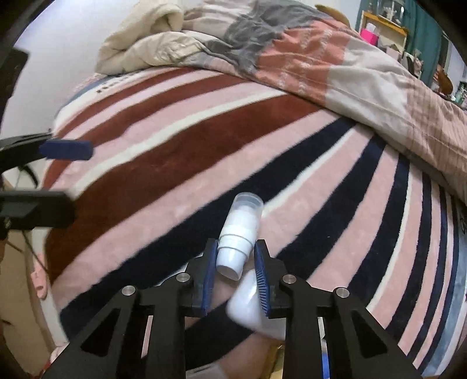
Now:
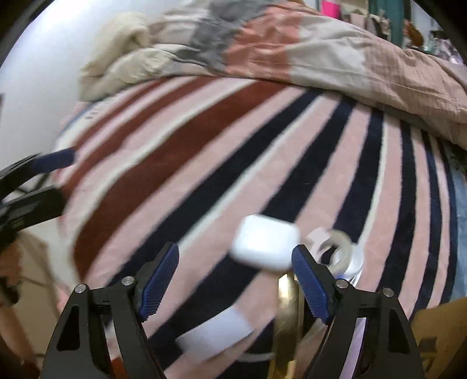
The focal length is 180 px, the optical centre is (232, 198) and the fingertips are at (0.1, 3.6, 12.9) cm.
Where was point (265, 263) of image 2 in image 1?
[263, 331]
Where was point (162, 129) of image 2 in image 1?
[168, 126]
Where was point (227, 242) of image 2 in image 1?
[225, 295]
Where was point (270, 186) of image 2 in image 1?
[285, 232]
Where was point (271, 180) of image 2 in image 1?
[289, 226]
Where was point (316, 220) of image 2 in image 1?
[330, 282]
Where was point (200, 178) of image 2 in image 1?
[202, 202]
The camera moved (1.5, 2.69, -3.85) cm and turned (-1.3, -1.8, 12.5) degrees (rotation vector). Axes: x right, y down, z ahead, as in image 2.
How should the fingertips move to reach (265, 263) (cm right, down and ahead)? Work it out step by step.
Same point in image 1: (263, 331)
Lens distortion: too large to triangulate
Depth by eye ≈ 13.1 cm
Right of the camera ≈ 2.5 cm
Down from the camera ≈ 5.0 cm
Offset = (right, down, depth) − fingertips = (2.5, 5.0, 13.1) − (0.1, 3.6, 12.9) = (2.4, 1.4, 0.2) cm
Would the fingertips close on that exact spot? maybe
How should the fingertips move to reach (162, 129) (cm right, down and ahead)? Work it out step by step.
Same point in image 1: (168, 126)
Lens distortion: too large to triangulate
Depth by eye ≈ 25.2 cm
Right of the camera ≈ -11.1 cm
Down from the camera ≈ -10.8 cm
Offset = (right, down, depth) − fingertips = (-11.1, -10.8, 25.2) − (0.1, 3.6, 12.9) = (-11.2, -14.4, 12.3) cm
Would the fingertips close on that exact spot? no
